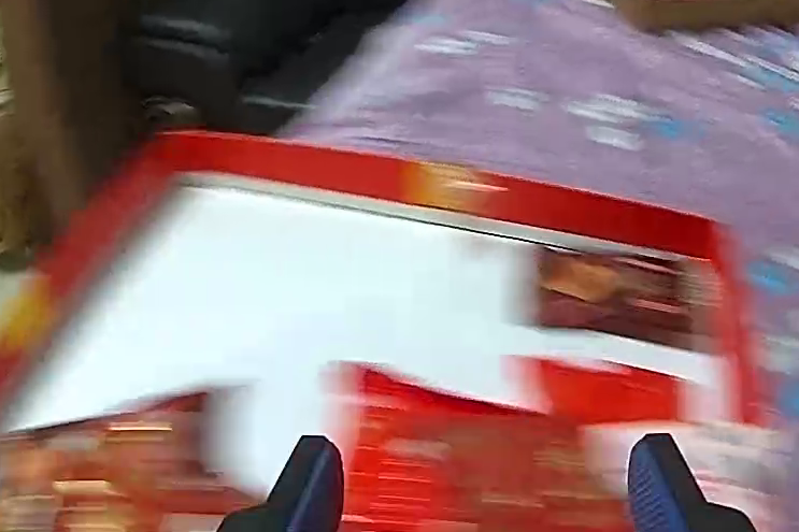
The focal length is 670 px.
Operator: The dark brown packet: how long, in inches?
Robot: 2.8
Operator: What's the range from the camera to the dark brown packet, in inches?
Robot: 10.2
